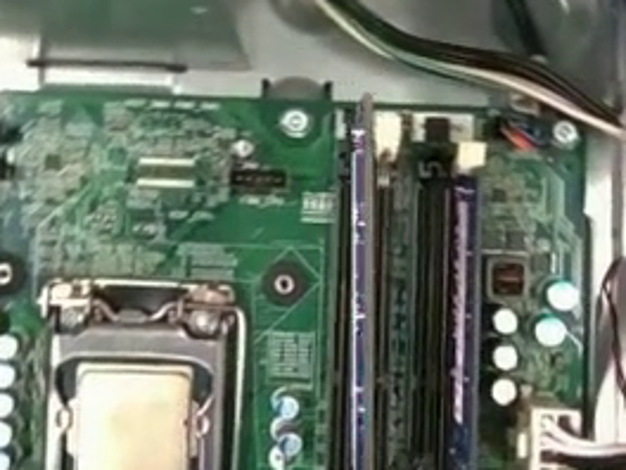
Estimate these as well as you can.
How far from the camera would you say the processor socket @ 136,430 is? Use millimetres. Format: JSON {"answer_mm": 248}
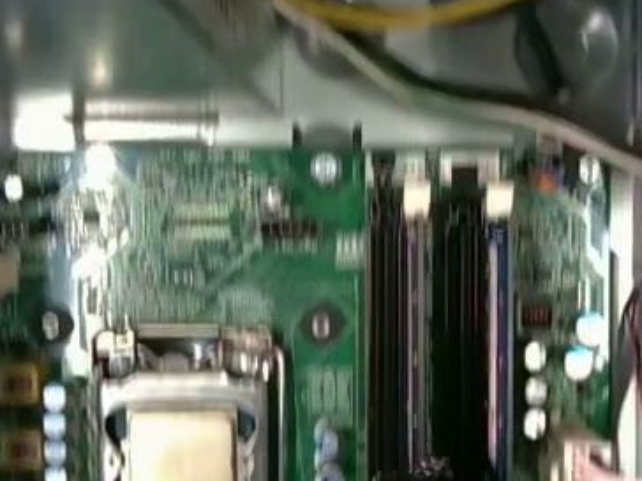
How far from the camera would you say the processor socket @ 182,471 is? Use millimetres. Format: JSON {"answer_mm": 194}
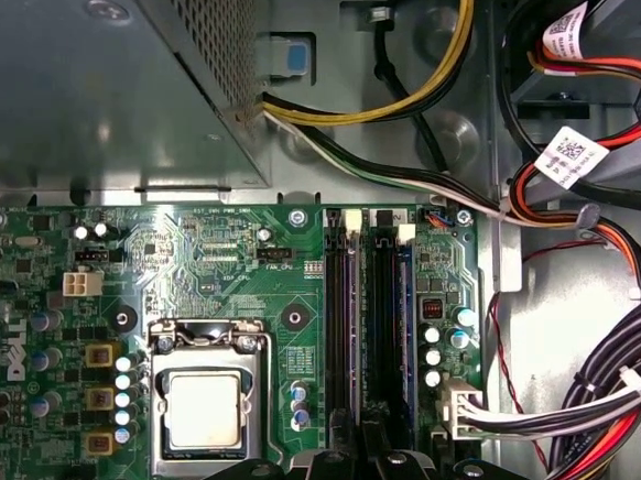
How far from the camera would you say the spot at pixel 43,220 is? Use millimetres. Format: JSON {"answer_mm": 194}
